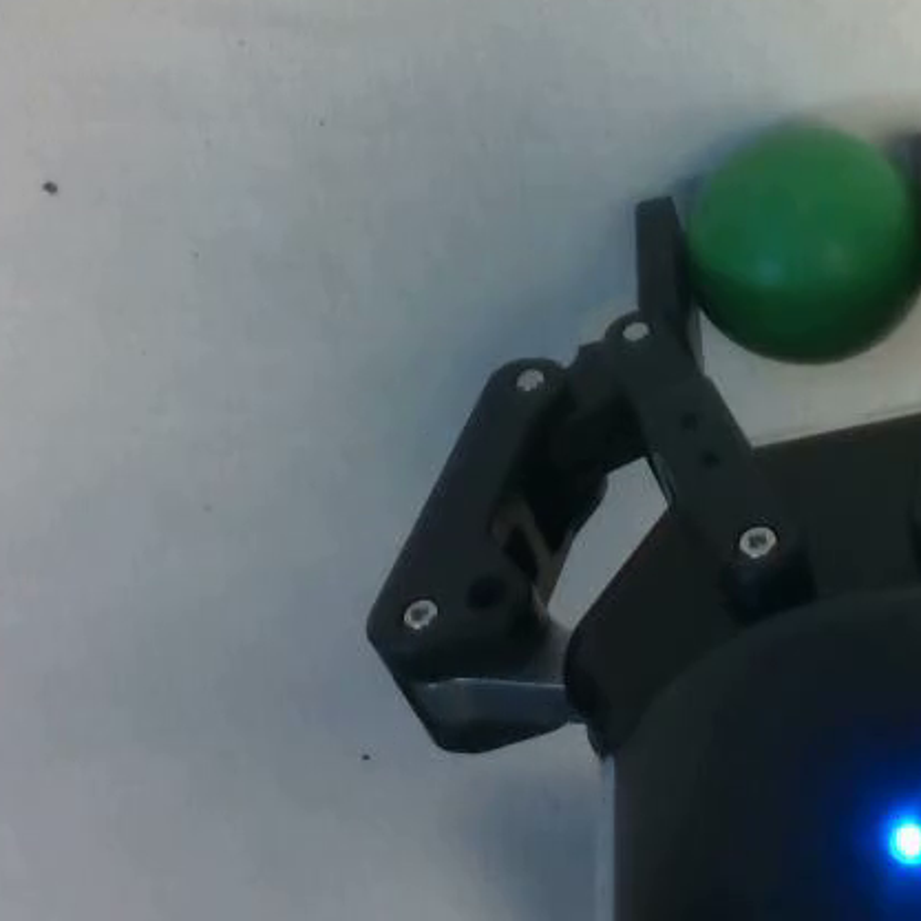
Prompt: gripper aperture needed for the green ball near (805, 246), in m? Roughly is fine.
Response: 0.04 meters

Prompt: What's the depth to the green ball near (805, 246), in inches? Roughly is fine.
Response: 9 inches

